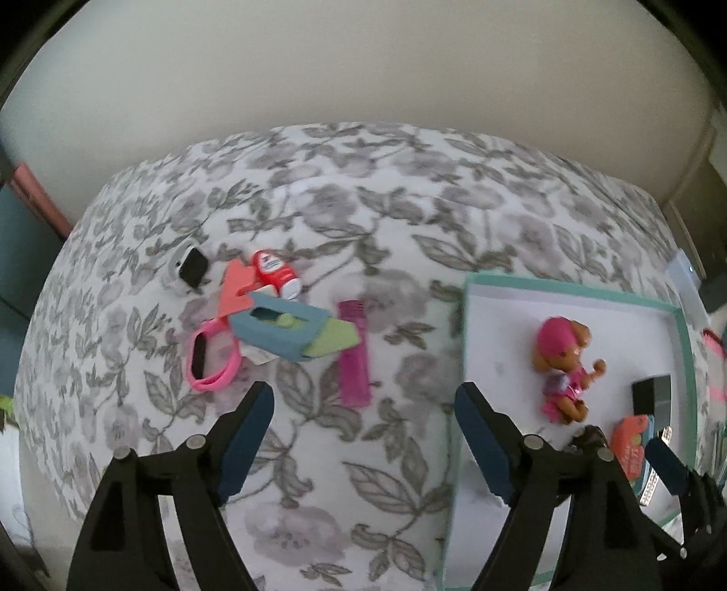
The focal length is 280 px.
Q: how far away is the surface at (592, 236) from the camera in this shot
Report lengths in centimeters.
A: In camera coordinates, the surface at (592, 236) has a depth of 23.2 cm.
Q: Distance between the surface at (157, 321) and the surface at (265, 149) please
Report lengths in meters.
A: The distance of the surface at (157, 321) from the surface at (265, 149) is about 0.282 m.
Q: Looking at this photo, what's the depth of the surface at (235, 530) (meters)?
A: The surface at (235, 530) lies at roughly 0.151 m from the camera.
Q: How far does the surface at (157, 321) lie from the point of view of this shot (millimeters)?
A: The surface at (157, 321) lies at roughly 238 mm from the camera.
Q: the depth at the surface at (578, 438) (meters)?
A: In this image, the depth of the surface at (578, 438) is roughly 0.146 m.
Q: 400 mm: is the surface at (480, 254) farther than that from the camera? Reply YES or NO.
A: NO.
